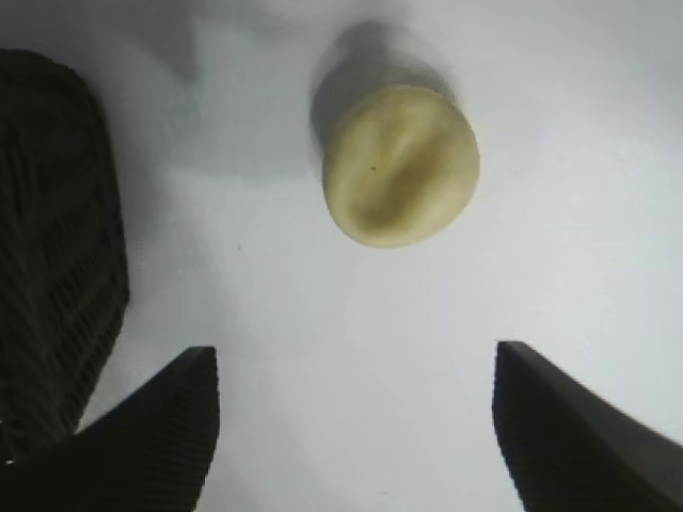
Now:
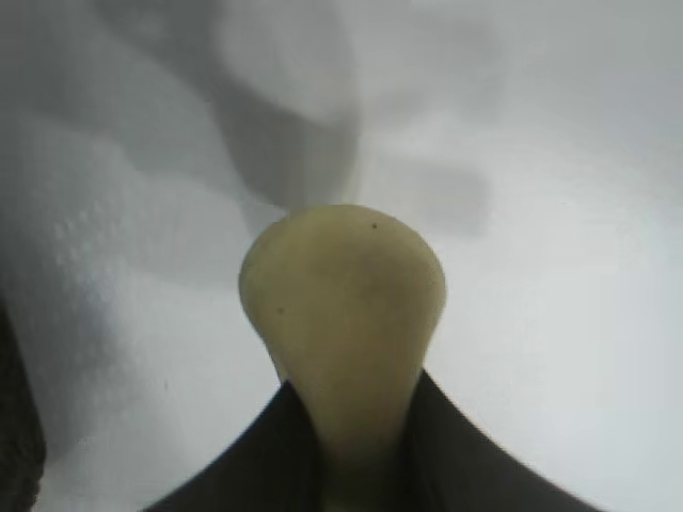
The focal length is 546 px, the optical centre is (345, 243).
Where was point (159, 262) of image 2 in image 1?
[235, 137]
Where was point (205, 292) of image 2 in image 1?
[271, 168]
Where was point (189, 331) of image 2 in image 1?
[254, 201]
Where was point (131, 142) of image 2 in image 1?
[223, 25]
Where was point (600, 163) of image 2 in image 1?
[630, 80]
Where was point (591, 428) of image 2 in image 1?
[589, 317]
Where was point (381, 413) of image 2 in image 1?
moved
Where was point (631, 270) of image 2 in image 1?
[643, 179]
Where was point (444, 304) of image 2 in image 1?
[477, 196]
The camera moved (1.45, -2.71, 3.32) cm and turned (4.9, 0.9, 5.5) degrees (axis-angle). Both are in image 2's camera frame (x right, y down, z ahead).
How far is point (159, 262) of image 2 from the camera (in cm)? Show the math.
Same point in image 1: (235, 137)
Lens distortion: small
Corrected for the turn = (235, 137) rotated by (-4.9, -0.9, -5.5) degrees = (220, 196)
Parallax in y = 196 - 262 = -66 px
Pixels from centre = 196 - 243 = -47 px
Depth = (focal length * move down - pixels from centre * move ahead) / parallax = (546 * (-2.71) - (-47) * 3.32) / (-66) = (-1479.66 - (-156.04)) / (-66) = -1323.62 / (-66) = 20.1 cm
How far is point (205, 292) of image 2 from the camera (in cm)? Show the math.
Same point in image 1: (271, 168)
Lens distortion: small
Corrected for the turn = (271, 168) rotated by (-4.9, -0.9, -5.5) degrees = (258, 223)
Parallax in y = 223 - 292 = -69 px
Pixels from centre = 223 - 243 = -20 px
Depth = (focal length * move down - pixels from centre * move ahead) / parallax = (546 * (-2.71) - (-20) * 3.32) / (-69) = (-1479.66 - (-66.4)) / (-69) = -1413.26 / (-69) = 20.5 cm
